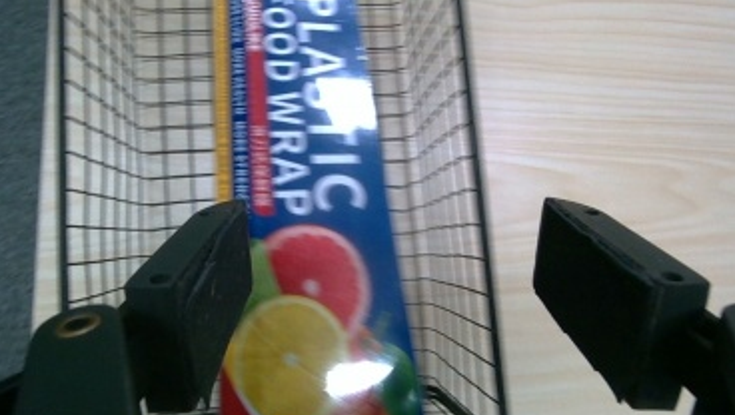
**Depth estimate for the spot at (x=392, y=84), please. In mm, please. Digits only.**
242

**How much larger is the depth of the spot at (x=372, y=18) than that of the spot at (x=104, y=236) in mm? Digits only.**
36

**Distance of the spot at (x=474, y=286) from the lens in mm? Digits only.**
235

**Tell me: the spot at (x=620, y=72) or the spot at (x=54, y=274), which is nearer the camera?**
spot at (x=54, y=274)

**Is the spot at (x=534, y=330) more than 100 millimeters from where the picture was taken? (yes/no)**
yes

